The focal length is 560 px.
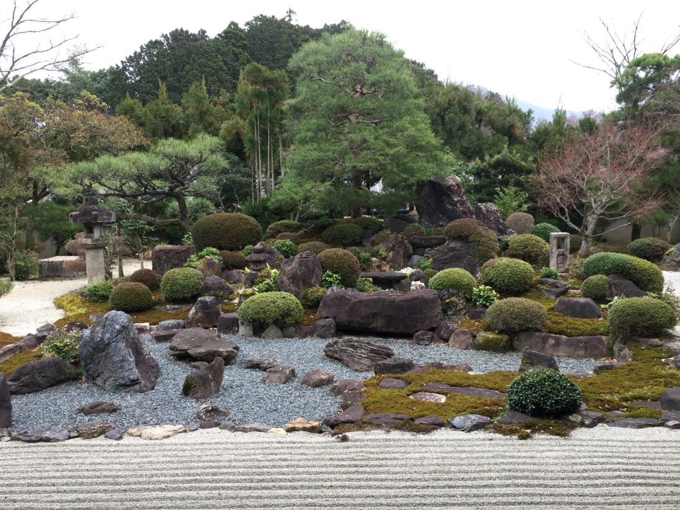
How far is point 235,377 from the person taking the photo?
8.72 meters

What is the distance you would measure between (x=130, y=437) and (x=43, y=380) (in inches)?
104

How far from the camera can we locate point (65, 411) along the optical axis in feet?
24.1

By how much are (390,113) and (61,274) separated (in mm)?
13039

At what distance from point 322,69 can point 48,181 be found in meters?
10.2

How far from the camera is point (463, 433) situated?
246 inches

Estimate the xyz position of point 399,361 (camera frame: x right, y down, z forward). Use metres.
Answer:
(0.96, 1.71, 8.95)

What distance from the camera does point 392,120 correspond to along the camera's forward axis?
59.5ft

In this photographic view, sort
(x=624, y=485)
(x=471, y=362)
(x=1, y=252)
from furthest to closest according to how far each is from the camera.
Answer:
(x=1, y=252) > (x=471, y=362) > (x=624, y=485)

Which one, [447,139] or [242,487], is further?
[447,139]

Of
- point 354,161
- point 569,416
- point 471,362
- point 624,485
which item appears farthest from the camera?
point 354,161

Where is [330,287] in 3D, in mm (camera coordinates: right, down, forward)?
(-215, 753, 13049)

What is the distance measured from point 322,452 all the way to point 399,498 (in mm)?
1186

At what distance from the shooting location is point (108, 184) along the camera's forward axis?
19.8 m

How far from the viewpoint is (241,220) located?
1701 centimetres

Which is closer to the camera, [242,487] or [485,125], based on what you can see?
[242,487]

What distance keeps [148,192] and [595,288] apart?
48.6 ft

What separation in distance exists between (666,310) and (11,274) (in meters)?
19.3

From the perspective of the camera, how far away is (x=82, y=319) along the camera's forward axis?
1310cm

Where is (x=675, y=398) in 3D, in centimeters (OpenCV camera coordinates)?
(425, 182, 700)

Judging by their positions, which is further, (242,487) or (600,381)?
(600,381)

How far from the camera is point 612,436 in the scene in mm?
6097

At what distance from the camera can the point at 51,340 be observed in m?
9.39
